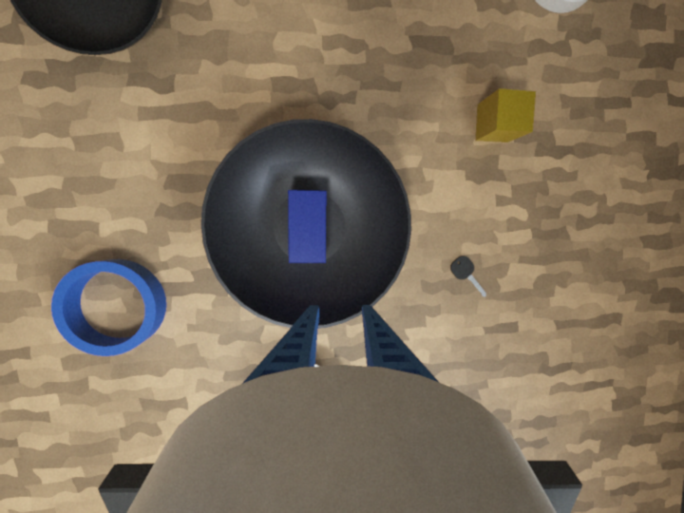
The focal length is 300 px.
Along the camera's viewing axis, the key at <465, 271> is 36.0 centimetres out.
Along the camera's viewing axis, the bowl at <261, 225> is 32.7 centimetres out.
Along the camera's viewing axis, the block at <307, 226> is 30.0 centimetres out.
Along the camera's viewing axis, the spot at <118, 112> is 30.7 centimetres out.
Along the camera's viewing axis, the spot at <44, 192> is 30.7 centimetres out.
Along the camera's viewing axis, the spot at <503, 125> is 31.0 centimetres out.
